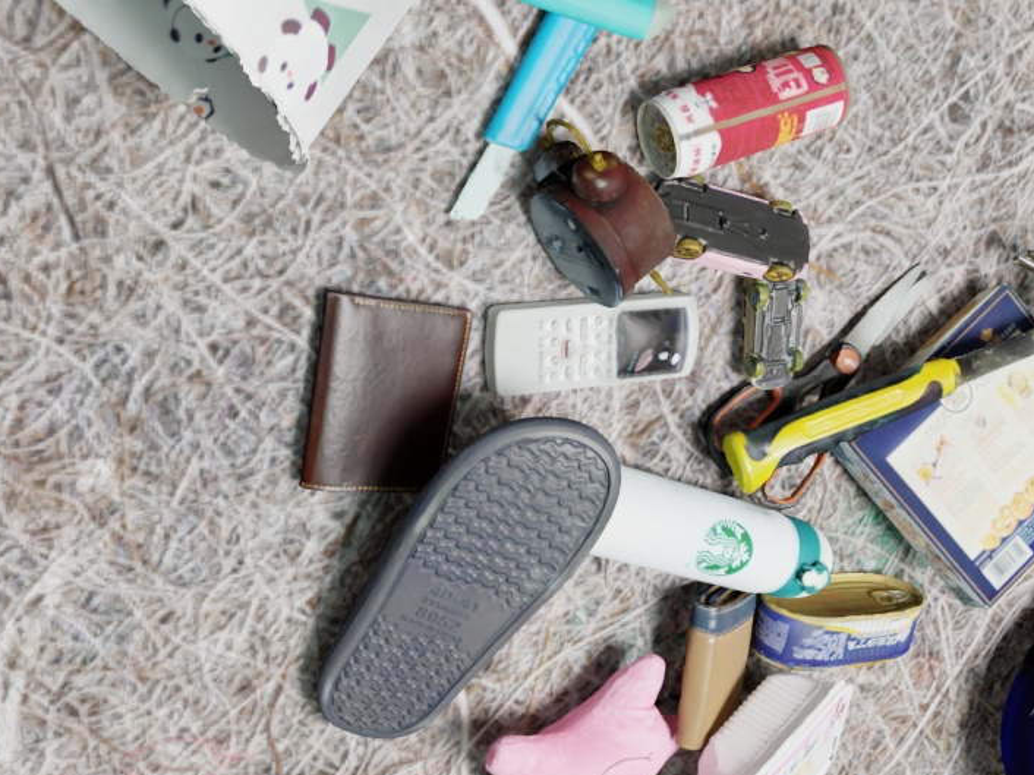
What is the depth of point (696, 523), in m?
0.92
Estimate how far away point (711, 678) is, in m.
1.00
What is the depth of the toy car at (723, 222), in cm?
88.5
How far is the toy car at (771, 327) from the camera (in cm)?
94.0
